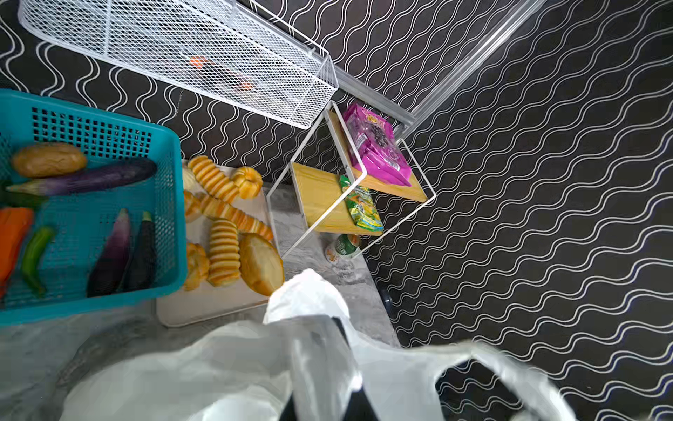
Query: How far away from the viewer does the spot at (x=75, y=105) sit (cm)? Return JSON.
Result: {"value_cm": 43.1}
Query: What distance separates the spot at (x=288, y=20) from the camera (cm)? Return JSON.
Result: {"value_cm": 45.9}
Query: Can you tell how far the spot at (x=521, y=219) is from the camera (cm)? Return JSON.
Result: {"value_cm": 58.2}
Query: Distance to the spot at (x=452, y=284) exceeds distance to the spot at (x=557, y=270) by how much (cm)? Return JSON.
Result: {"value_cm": 16.4}
